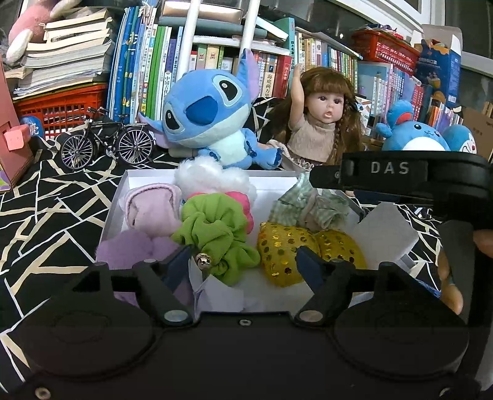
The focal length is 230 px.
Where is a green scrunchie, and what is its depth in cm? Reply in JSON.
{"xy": [216, 231], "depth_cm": 18.8}
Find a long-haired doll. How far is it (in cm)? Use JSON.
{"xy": [323, 123], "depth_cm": 38.9}
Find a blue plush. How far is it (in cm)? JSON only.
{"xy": [203, 111], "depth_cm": 30.9}
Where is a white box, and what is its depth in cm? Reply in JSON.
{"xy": [148, 176], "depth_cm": 28.7}
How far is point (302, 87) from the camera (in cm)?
37.6
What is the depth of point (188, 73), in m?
0.321
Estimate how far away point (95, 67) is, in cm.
29.0
